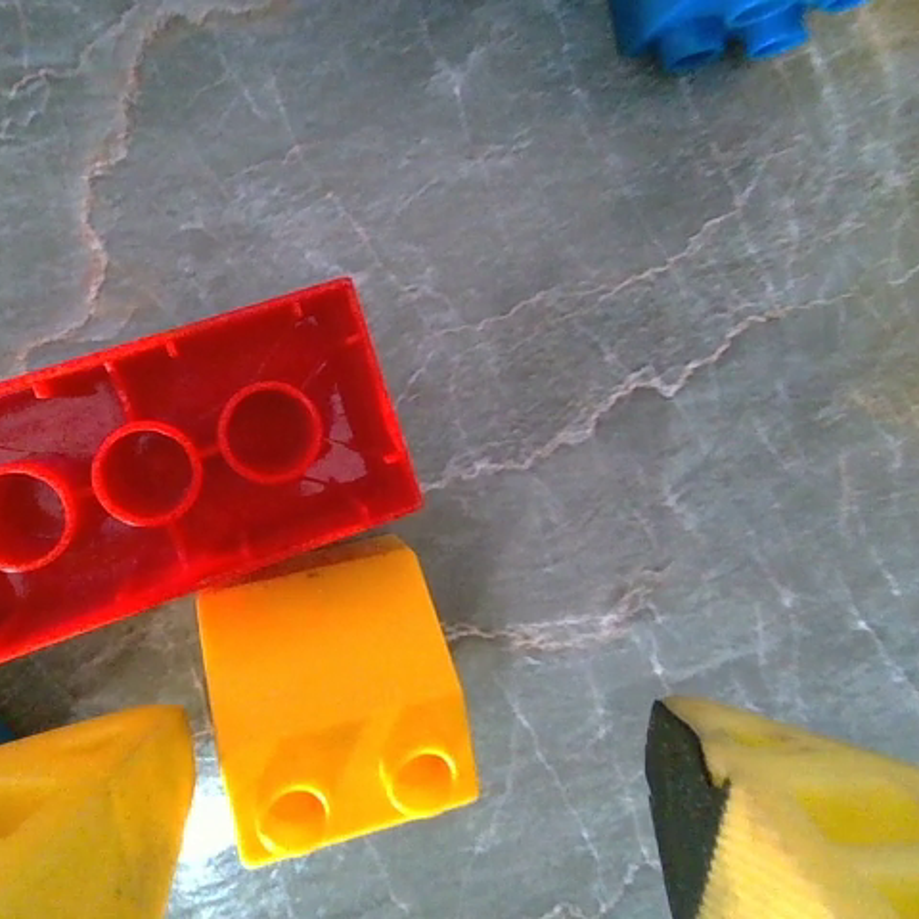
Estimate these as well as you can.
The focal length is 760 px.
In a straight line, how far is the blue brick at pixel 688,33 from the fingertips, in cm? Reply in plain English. Distance from the fingertips to the blue brick at pixel 688,33: 11.2 centimeters.
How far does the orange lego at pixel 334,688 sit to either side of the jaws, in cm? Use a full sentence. With respect to the gripper tips, the lateral displacement of the orange lego at pixel 334,688 is 1.0 centimeters to the left.
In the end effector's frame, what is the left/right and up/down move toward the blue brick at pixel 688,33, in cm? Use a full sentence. The in-plane displacement from the gripper axis to the blue brick at pixel 688,33 amounts to 4.2 centimeters to the right and 8.1 centimeters up.
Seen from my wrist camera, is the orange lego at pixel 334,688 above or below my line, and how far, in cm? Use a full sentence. In gripper coordinates, the vertical delta from the gripper's pointing axis to the orange lego at pixel 334,688 is 0.5 centimeters up.
